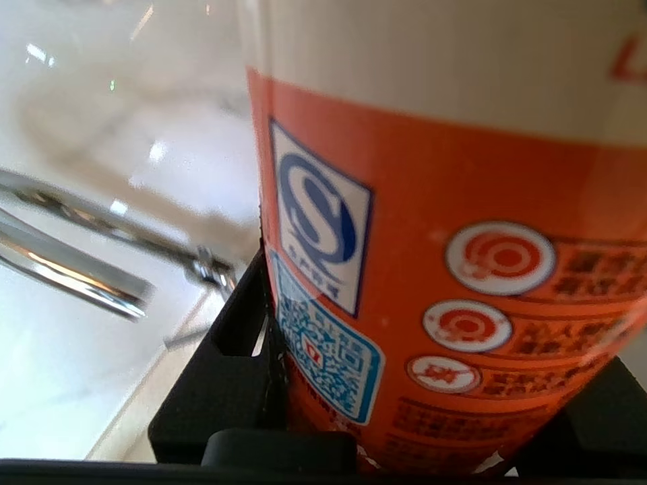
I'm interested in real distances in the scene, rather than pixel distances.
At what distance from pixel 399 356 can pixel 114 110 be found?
43.7 centimetres

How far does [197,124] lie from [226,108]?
3.5 centimetres

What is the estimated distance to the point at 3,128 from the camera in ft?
1.277

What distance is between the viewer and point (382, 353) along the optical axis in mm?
64

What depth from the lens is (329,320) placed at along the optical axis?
66mm

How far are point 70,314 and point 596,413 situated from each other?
1.746ft

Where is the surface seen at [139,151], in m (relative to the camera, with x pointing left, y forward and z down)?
(0.183, 0.451, -0.091)

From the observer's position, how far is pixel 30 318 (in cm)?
47.5

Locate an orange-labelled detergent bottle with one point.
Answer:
(491, 269)

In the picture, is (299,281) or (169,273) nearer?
(299,281)

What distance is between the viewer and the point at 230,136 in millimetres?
486

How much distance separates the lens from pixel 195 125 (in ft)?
1.520

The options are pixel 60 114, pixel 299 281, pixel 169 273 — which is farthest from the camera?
pixel 169 273

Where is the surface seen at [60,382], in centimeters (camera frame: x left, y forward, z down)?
(30.5, 52.5, 16.4)

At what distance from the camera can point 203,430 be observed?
75mm

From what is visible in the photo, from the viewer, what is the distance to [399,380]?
6.6 cm

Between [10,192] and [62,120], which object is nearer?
[10,192]
